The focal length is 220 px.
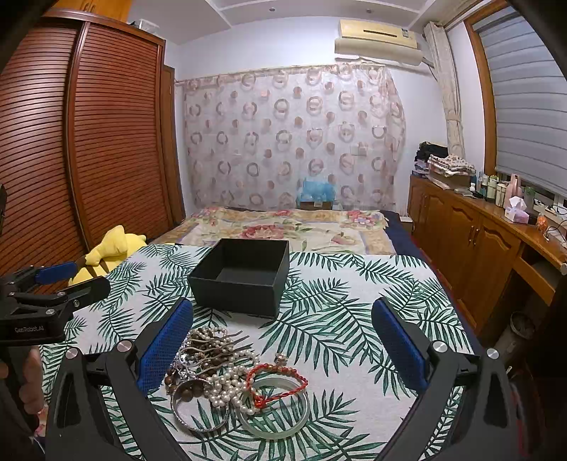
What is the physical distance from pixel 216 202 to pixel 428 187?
2.155m

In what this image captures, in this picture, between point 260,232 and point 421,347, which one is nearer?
point 421,347

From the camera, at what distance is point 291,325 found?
10.86 inches

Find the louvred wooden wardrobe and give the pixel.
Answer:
(88,152)

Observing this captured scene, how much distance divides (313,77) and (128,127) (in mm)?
1690

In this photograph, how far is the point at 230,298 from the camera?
0.287 m

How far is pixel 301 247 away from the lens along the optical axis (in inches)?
43.04

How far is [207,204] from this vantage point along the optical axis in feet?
7.769

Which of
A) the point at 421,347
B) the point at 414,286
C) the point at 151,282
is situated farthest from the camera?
the point at 151,282

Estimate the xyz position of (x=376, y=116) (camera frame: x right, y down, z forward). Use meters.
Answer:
(0.911, -1.183, 1.722)

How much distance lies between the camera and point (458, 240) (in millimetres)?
1127

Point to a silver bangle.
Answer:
(198, 407)

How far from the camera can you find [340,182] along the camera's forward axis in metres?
2.066

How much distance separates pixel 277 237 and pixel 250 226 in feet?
0.803

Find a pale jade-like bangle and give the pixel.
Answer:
[273,407]

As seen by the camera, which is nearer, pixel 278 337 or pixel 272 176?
pixel 278 337

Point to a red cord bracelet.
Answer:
[276,382]

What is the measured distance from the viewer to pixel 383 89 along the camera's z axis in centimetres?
158.8

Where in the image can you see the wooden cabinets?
[471,233]

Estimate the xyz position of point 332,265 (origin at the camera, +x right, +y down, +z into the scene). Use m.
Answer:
(0.093, 0.049, 0.400)

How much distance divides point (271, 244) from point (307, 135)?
1884 millimetres

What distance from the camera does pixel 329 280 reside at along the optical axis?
0.359 m

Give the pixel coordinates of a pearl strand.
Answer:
(226, 382)
